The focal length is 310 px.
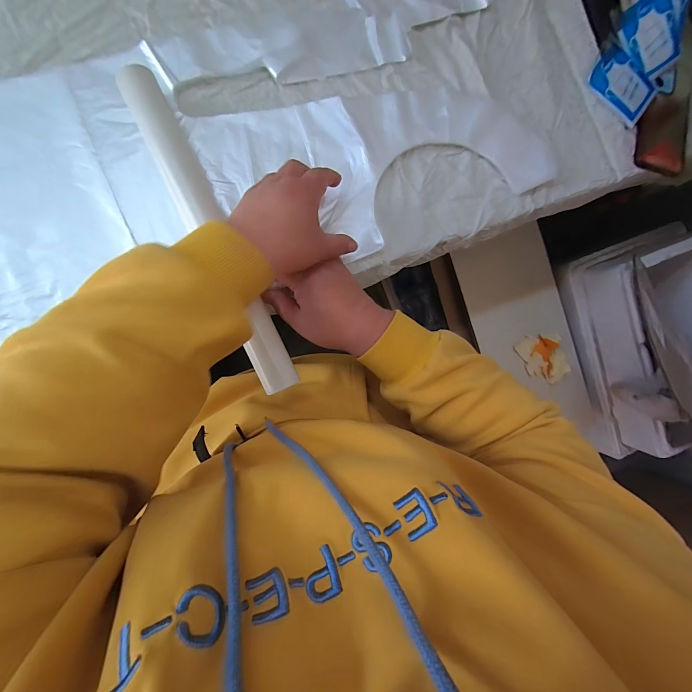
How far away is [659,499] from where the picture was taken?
97.7 cm

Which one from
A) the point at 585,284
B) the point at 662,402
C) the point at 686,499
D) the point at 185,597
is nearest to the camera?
the point at 185,597

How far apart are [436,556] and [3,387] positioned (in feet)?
0.79

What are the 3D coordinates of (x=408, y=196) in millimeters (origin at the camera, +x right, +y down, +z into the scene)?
(77, -186, 382)

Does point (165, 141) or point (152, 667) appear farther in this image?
point (165, 141)

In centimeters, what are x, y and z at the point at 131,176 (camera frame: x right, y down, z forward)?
(-23.4, -18.5, 33.5)

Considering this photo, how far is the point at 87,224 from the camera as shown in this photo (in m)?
0.32

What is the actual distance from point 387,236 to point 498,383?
0.696 feet

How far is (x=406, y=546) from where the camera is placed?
165 mm

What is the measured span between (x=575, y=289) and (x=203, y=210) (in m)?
0.75

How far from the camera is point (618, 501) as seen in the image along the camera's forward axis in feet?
0.70

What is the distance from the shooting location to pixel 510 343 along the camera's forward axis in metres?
0.67

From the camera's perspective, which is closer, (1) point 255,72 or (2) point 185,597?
(2) point 185,597

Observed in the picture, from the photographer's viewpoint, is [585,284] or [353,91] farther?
[585,284]

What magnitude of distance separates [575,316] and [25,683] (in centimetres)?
87.4

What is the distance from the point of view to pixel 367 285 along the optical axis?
1.346 feet

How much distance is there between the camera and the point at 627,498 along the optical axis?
217 mm

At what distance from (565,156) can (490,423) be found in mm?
375

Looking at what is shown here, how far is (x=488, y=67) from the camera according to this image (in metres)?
0.41

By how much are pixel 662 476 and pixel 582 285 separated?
2.475 ft

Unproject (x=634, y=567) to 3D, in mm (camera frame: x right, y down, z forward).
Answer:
(144, 111, 153)

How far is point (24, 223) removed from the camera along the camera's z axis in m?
0.32

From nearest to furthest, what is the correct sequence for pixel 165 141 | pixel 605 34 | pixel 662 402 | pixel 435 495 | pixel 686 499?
pixel 435 495, pixel 165 141, pixel 605 34, pixel 662 402, pixel 686 499
